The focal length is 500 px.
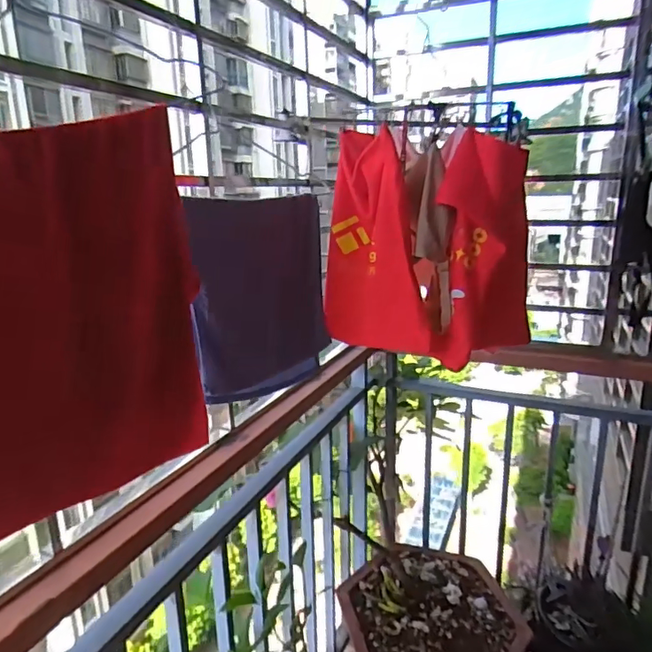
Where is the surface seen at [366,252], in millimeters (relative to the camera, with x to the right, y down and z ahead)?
(69, -125, 860)

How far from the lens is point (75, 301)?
1.827 feet

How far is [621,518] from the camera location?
1.502 meters

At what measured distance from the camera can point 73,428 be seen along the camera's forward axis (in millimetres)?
572

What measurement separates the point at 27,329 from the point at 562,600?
1429mm

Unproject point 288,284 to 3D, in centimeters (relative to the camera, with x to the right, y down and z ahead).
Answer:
(-6.6, -7.3, 88.5)

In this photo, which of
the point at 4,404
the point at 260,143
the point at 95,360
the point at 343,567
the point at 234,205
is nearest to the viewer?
the point at 4,404

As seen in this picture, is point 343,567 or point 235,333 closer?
point 235,333

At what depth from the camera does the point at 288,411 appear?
1.058 meters

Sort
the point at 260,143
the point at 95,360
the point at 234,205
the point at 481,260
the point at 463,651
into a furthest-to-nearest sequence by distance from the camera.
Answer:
the point at 463,651 → the point at 260,143 → the point at 234,205 → the point at 481,260 → the point at 95,360

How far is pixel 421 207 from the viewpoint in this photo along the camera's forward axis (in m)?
0.785

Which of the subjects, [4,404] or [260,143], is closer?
[4,404]

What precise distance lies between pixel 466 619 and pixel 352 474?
1.549ft

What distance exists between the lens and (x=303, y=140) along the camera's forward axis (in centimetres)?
110.1

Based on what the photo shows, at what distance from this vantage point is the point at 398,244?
0.793 meters

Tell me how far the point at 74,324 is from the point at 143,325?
7.5 centimetres

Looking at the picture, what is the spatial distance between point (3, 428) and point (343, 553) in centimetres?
118.4

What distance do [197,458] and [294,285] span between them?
34.0cm

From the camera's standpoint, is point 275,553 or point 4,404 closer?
point 4,404

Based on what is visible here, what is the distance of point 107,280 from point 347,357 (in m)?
0.826

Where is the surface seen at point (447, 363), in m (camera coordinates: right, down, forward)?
(0.196, 0.060, 0.806)

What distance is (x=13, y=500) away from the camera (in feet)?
1.765

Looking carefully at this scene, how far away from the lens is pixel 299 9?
1.033m
